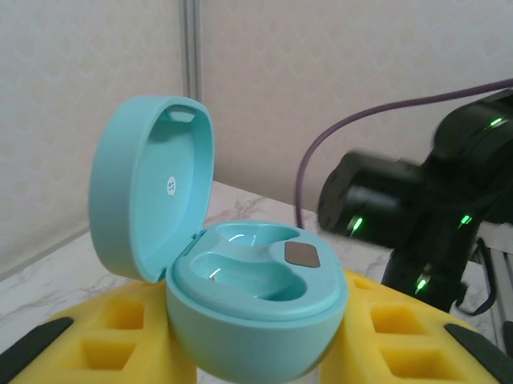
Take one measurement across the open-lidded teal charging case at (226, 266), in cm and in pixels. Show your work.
Physical size: about 6.0 cm
Edges: (105, 131), (315, 365)
Size in pixels = sqrt((315 - 105)^2 + (365 - 131)^2) = 314 px
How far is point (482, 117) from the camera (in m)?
0.23
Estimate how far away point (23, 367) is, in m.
0.05
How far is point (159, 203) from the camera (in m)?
0.08
